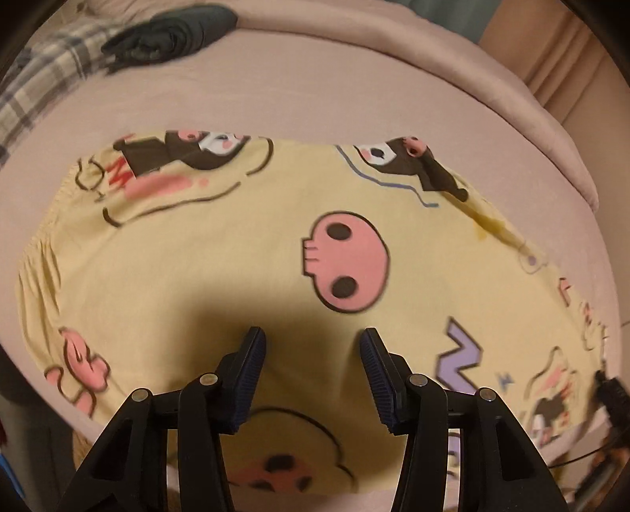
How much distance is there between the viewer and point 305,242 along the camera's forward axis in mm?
130

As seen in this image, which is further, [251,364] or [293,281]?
[293,281]

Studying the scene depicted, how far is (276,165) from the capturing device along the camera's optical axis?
0.150 metres

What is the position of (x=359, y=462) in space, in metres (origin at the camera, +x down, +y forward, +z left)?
(0.098, 0.085, -0.022)

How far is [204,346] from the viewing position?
100 millimetres

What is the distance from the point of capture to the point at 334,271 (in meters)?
0.126

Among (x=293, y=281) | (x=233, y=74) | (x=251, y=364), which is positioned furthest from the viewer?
(x=233, y=74)

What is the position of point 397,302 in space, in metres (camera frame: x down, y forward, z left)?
(0.025, 0.125, -0.045)

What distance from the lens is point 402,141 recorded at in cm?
17.7

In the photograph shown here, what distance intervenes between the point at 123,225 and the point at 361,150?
0.171 metres

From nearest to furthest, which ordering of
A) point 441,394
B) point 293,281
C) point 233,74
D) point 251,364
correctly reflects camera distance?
point 441,394
point 251,364
point 293,281
point 233,74

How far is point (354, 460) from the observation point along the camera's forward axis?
0.085 meters

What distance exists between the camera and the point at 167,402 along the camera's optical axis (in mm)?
62

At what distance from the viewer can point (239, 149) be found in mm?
148

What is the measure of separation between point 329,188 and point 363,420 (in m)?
0.131

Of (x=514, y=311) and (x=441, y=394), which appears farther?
(x=514, y=311)

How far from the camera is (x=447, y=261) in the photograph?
0.465 feet

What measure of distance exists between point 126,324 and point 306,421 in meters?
0.103

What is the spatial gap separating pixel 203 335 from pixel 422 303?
0.381 feet

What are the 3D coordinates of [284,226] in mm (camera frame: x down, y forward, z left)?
(-16, 133, 17)

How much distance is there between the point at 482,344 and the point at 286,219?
0.142 meters

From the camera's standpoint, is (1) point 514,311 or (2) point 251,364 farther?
(1) point 514,311

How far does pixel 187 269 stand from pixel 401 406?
0.377 feet
